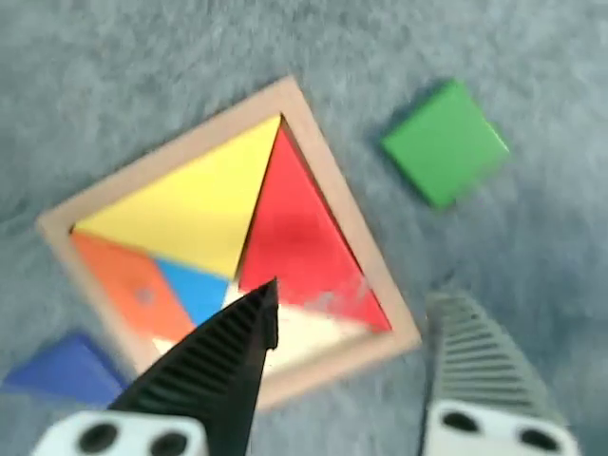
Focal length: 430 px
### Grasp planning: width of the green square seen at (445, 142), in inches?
1.3 inches

